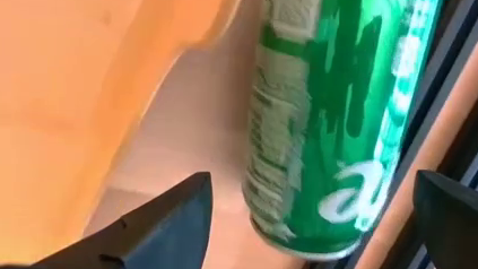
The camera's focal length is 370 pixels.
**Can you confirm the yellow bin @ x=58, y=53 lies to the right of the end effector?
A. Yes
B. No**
B. No

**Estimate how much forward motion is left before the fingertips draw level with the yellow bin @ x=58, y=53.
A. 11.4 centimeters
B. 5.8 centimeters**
B. 5.8 centimeters

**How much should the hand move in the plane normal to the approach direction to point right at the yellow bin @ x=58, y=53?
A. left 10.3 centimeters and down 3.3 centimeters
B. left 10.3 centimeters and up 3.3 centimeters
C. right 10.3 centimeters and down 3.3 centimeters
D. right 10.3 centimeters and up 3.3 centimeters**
B. left 10.3 centimeters and up 3.3 centimeters

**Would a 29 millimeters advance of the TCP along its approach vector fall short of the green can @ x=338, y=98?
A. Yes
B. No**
B. No

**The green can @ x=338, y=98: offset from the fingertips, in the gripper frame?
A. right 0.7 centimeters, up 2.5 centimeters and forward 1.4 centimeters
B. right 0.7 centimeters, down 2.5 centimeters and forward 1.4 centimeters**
A. right 0.7 centimeters, up 2.5 centimeters and forward 1.4 centimeters

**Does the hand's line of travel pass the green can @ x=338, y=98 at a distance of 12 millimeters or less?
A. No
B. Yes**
A. No

